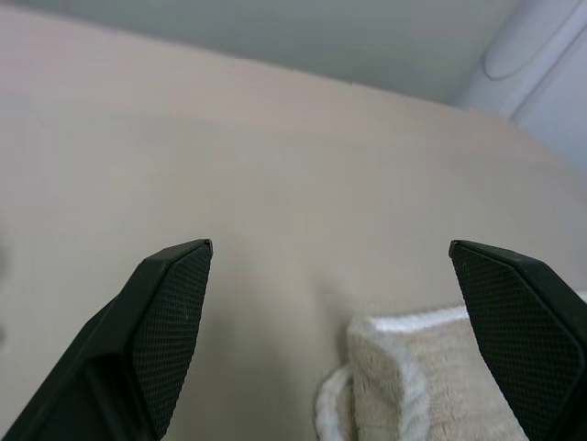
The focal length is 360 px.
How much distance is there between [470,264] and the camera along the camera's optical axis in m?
0.093

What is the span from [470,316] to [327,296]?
0.444 ft

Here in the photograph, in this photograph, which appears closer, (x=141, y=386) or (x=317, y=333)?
(x=141, y=386)

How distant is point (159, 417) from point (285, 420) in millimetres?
112

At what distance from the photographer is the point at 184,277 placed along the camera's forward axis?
8.2 centimetres

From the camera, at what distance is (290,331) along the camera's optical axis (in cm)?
20.0

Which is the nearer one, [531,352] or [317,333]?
[531,352]

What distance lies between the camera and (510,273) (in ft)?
0.248

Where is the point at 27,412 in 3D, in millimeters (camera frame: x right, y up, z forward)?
(-39, -27, 52)

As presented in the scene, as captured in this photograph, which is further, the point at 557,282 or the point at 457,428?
the point at 457,428

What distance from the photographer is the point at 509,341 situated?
0.247 ft

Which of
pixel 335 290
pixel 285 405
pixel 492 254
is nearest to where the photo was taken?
pixel 492 254

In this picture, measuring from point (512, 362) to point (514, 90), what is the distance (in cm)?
100.9

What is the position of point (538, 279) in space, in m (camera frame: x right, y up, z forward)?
(0.049, -0.011, 0.071)

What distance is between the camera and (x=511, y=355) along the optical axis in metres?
0.075

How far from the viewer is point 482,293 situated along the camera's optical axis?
87 mm

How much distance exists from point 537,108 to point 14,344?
1.021 metres

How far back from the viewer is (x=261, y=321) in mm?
200

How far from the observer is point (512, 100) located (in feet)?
2.883

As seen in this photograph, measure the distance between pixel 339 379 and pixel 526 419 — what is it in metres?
0.124

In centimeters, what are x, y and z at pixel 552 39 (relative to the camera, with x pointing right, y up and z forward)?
(59.9, 42.3, 82.1)

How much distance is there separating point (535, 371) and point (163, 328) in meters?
0.071

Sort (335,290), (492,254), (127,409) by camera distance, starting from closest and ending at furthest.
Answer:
(127,409) < (492,254) < (335,290)
